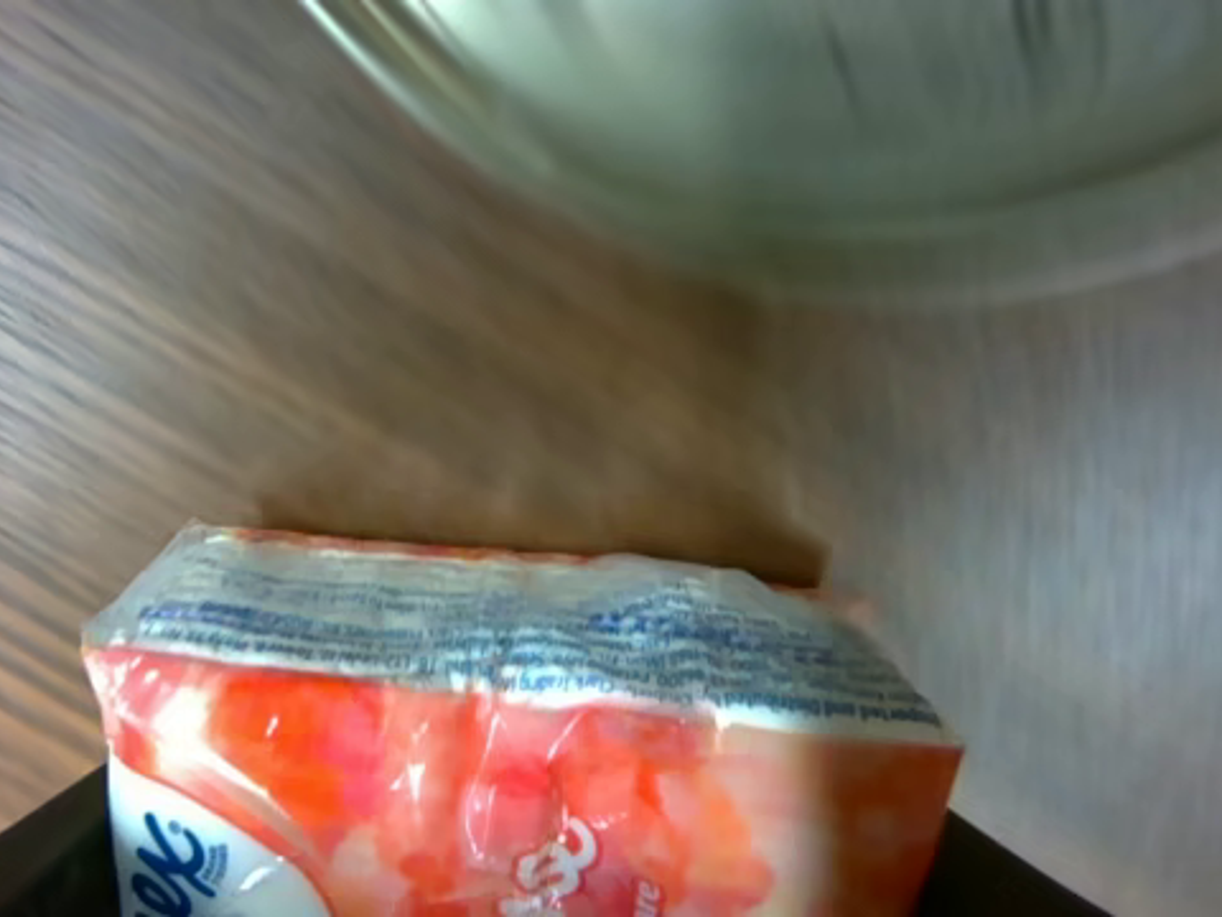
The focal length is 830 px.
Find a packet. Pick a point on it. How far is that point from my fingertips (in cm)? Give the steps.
Where the fingertips would meet: at (497, 759), depth ≈ 9.5 cm
Packet: at (436, 729), depth ≈ 6.4 cm
Ahead = object depth - fingertip depth = 6.4 - 9.5 = -3.1 cm
Right of the fingertips ≈ -0.5 cm
Down from the fingertips ≈ -1.3 cm
Straight-line distance = sqrt(ahead^2 + right^2 + down^2) = sqrt((-3.1)^2 + (-0.5)^2 + (-1.3)^2) = 3.4 cm
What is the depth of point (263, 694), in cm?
6.6
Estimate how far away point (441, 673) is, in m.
0.066
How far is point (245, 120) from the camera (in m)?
0.079
